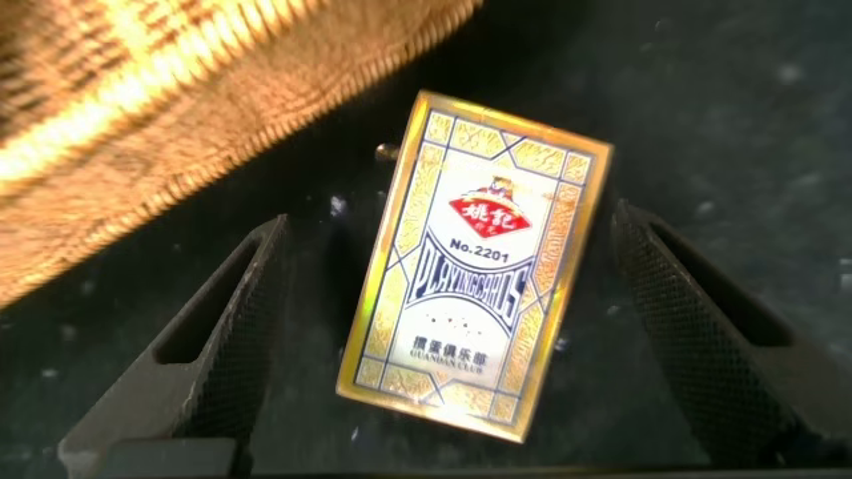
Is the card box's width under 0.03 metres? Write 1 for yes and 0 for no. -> 0
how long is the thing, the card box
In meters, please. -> Roughly 0.092 metres.
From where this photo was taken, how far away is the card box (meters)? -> About 0.125 metres from the camera.
